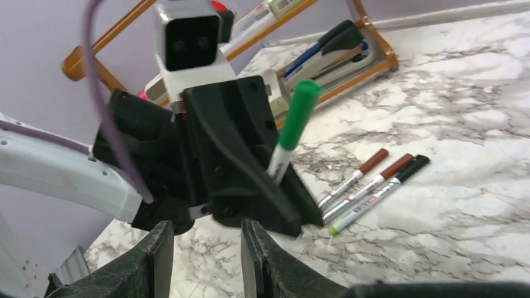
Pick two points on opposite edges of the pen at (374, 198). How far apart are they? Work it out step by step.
Real size ≈ 14.0 cm
Edges: (331, 234), (426, 156)
Size in the image = √((426 - 331)² + (234 - 156)²) = 123 px
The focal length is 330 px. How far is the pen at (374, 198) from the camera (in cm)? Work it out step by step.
Distance from the camera = focal length · real size / size in the image = 330 · 14.0 / 123 = 37.6 cm
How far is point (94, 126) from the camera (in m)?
0.77
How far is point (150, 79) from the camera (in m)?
0.80
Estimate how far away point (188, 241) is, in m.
0.57
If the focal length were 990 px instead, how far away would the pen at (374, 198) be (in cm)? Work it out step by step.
Distance from the camera = focal length · real size / size in the image = 990 · 14.0 / 123 = 112.7 cm
